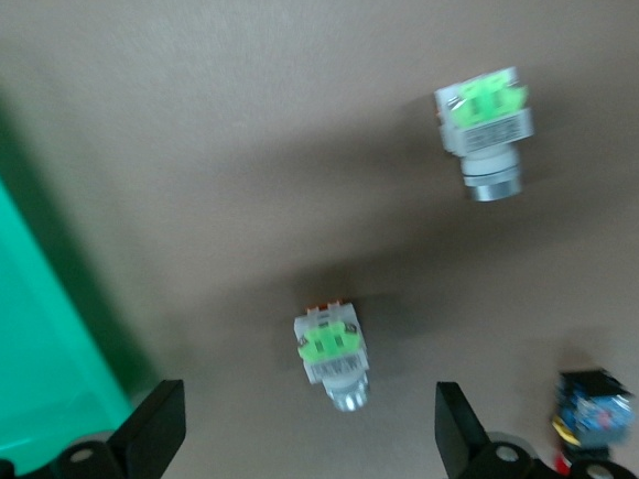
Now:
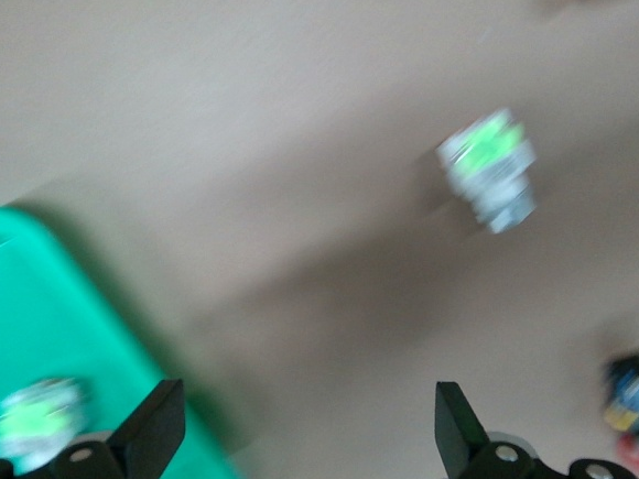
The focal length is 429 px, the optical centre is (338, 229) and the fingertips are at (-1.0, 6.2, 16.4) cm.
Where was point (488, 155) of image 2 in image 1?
[487, 111]
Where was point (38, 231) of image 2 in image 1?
out of view
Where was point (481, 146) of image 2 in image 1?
[479, 99]
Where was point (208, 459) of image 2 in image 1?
[106, 397]
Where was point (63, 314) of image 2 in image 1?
out of view
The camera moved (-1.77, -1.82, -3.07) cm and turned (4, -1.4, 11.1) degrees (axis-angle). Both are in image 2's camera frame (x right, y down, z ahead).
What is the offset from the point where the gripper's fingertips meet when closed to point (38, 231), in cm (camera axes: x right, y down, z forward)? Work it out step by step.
In image 1: out of view, so can't triangulate
Depth ≈ 23.9 cm
Right of the camera ≈ -17.0 cm
Down from the camera ≈ 0.1 cm
From the fingertips = (right, down, depth) - fingertips = (-17.0, 0.1, 23.9) - (-1.0, 6.2, 16.4) = (-16.0, -6.1, 7.5) cm
Between the fingers? no
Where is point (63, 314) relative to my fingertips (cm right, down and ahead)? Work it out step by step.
In image 1: out of view, so can't triangulate
Depth ≈ 27.0 cm
Right of the camera ≈ -17.5 cm
Down from the camera ≈ 5.4 cm
From the fingertips = (right, down, depth) - fingertips = (-17.5, 5.4, 27.0) - (-1.0, 6.2, 16.4) = (-16.5, -0.8, 10.6) cm
Between the fingers? no
